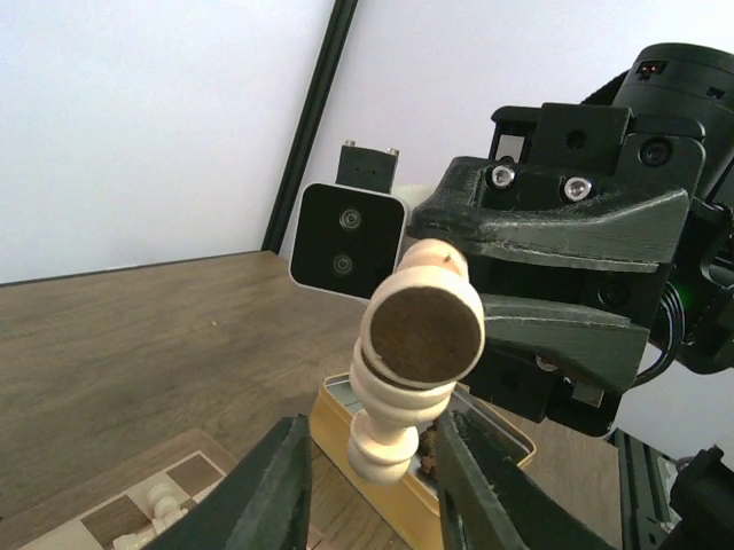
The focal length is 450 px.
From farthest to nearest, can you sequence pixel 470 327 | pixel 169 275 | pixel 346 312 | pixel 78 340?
pixel 346 312 > pixel 169 275 > pixel 78 340 > pixel 470 327

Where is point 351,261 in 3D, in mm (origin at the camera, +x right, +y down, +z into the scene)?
(-8, -7, 175)

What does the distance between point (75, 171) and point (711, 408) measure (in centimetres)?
94.5

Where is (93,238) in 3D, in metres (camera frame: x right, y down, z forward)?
(-0.390, -0.056, 0.624)

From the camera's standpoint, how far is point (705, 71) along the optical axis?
0.582 feet

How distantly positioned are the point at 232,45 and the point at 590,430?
72.4 cm

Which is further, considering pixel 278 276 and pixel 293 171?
pixel 293 171

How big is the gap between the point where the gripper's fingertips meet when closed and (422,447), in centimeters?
43.1

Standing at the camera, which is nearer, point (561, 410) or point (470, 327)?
point (470, 327)

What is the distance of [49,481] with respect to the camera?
0.32 meters

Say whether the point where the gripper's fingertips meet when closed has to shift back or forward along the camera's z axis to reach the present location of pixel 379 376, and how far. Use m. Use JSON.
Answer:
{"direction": "back", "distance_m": 0.036}

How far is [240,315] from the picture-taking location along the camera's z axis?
641mm

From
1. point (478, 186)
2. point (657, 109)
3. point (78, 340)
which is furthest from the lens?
point (78, 340)

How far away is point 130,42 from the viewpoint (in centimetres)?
54.7

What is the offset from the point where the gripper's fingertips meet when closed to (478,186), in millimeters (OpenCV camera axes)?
(30, -61, 32)

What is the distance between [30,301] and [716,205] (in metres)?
0.62

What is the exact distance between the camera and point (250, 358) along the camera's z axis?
553mm

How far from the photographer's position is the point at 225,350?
550 millimetres

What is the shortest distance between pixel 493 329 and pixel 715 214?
0.18 meters

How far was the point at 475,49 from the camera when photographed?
743 mm

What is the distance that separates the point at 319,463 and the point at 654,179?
0.39m

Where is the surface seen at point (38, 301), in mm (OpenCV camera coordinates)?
(-381, 26, 508)

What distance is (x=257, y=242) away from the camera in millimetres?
944

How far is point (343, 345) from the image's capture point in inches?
26.28

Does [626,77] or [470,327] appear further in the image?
[626,77]

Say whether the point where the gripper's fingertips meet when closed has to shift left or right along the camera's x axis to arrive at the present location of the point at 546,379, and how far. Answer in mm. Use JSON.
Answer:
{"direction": "right", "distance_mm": 55}

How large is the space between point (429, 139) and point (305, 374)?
1.562ft
